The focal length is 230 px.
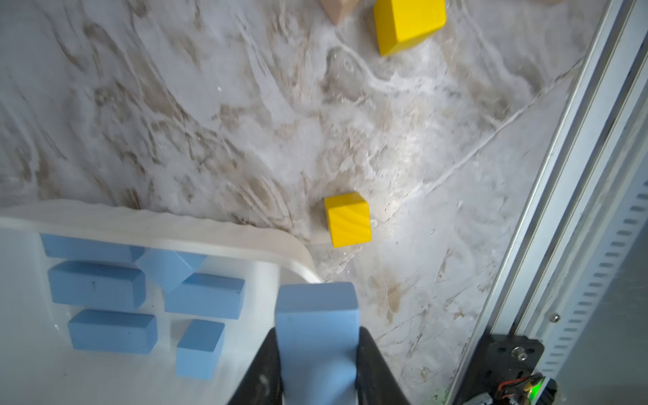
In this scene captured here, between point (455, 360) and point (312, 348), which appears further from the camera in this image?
point (455, 360)

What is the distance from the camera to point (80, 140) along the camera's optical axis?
0.533 feet

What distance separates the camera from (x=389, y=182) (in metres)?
0.19

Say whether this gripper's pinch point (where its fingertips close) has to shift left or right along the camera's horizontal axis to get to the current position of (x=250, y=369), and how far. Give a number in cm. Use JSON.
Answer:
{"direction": "left", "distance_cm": 2.2}

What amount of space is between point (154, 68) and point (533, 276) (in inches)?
14.57

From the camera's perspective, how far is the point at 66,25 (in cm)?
14.3

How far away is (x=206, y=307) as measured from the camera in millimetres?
190

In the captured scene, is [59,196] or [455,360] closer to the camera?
[59,196]

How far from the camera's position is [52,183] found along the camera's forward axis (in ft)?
0.55

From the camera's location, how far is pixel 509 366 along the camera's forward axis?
0.821 feet

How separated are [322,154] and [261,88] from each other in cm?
6.2

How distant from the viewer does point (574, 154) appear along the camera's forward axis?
7.68 inches

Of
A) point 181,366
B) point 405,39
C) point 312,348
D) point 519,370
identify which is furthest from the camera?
point 519,370

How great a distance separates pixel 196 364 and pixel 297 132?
19.8 cm

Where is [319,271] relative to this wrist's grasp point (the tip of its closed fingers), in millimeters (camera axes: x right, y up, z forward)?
(-1, -4, 114)

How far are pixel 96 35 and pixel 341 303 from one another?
0.21 m

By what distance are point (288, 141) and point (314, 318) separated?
0.13m

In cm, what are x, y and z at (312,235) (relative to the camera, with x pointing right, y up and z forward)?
(-0.7, -2.3, 19.8)

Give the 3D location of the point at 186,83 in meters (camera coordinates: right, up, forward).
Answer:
(-0.093, 0.081, 0.157)

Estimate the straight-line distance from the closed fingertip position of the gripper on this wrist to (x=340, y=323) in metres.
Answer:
0.03

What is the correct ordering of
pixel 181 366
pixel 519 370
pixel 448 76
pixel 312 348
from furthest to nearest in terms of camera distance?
pixel 519 370, pixel 181 366, pixel 448 76, pixel 312 348

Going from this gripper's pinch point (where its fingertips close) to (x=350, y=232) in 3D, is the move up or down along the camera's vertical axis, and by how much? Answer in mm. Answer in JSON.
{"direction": "up", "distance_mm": 34}

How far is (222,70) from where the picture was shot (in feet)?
0.52

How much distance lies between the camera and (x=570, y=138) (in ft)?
0.63

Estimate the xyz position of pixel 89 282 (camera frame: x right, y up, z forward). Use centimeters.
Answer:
(-18.0, -5.4, 17.6)

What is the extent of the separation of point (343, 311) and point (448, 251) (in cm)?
17.9

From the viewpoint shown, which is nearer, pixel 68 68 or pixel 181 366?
pixel 68 68
